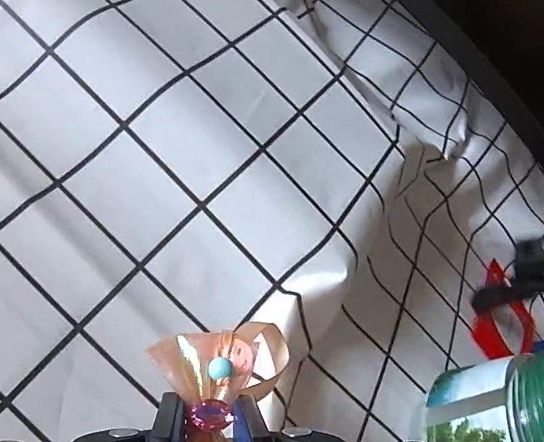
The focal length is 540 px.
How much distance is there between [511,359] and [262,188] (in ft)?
0.474

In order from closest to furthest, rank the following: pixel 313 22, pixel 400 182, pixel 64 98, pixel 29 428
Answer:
1. pixel 29 428
2. pixel 64 98
3. pixel 400 182
4. pixel 313 22

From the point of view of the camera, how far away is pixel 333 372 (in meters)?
0.248

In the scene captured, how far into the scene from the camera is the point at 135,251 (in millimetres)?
209

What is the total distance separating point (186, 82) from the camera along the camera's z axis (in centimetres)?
23.2

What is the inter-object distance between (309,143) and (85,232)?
0.375 feet

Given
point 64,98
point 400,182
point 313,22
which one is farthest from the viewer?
point 313,22

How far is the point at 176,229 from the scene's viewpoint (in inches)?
8.81

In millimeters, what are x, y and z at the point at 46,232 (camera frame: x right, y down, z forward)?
(-84, 4, 190)

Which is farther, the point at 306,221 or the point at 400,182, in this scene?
the point at 400,182

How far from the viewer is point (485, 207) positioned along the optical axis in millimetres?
411

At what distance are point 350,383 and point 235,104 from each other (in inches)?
5.61

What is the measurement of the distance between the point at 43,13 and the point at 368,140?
0.173 m

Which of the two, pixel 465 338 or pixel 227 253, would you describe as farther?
pixel 465 338

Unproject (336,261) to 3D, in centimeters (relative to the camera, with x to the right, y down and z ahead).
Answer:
(2.9, 1.7, 23.9)

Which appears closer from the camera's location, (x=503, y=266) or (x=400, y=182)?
(x=400, y=182)

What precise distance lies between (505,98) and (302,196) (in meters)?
0.187

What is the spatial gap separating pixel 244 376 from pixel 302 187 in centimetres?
12.7

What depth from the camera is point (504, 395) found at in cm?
22.0

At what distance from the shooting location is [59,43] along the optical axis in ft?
0.700

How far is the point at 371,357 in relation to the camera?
271mm

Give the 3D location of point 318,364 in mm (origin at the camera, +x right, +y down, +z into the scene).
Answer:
(22, 66, 244)

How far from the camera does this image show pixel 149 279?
208mm
